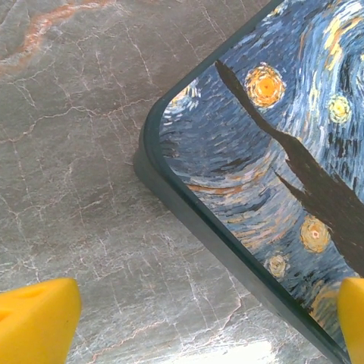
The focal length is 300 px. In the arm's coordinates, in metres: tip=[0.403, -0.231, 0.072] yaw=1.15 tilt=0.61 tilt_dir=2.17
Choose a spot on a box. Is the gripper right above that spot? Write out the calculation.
Box: at (306, 152)
Where the gripper would land: (167, 257)
Gap right in the picture ≈ 0.028 m
Gap up in the picture ≈ 0.043 m
Picture right, in the arm's axes = (cos(yaw), sin(yaw)) = (cos(1.15), sin(1.15)) = (0.408, 0.913)
Picture up, in the arm's axes = (-sin(yaw), cos(yaw)) = (-0.913, 0.408)
Move = gap right × picture right + gap up × picture up = 0.028 × (0.408, 0.913) + 0.043 × (-0.913, 0.408) = (-0.028, 0.043) m
New position = tip + move = (0.403, -0.231) + (-0.028, 0.043) = (0.375, -0.188) m
Length of the move = √((-0.028)² + 0.043²) = 0.051 m
Lined up (within 0.02 m)? 0.051 ≥ 0.02, so no
